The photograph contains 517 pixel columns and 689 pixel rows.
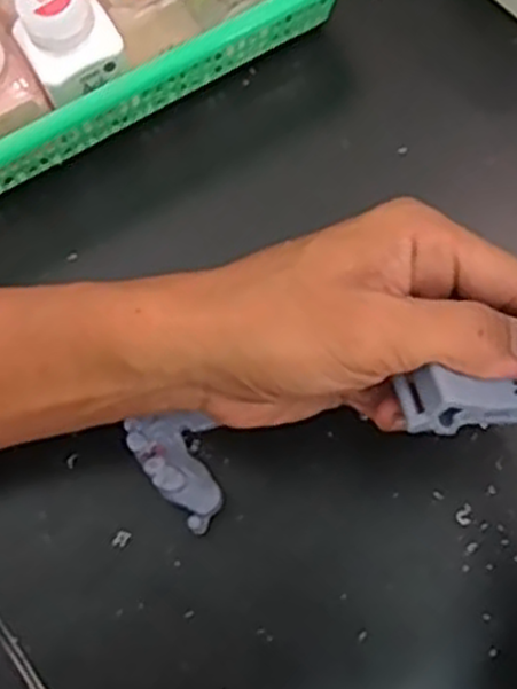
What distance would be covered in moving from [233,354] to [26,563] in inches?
6.06

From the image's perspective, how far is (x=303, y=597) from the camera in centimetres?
37.0

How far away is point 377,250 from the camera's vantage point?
30.3 cm

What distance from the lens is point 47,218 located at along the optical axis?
1.471ft

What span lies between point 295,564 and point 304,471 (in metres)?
0.040

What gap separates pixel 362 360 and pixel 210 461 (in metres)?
0.124

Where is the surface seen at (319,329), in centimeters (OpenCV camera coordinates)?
(2.0, -0.5, 28.5)

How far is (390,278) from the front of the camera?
0.304 metres

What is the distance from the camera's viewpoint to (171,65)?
0.383 m

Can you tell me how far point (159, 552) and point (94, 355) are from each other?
106 mm

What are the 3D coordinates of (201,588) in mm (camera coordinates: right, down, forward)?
(-24, 103, 375)

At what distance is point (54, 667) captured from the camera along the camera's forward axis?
1.203 feet

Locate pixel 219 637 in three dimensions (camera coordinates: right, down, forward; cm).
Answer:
(-1.6, 12.2, 36.9)

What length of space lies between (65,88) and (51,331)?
13.0 cm

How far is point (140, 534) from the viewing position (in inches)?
14.96

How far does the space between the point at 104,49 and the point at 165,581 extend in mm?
230

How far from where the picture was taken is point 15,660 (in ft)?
1.205

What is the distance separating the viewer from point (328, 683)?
0.362 meters
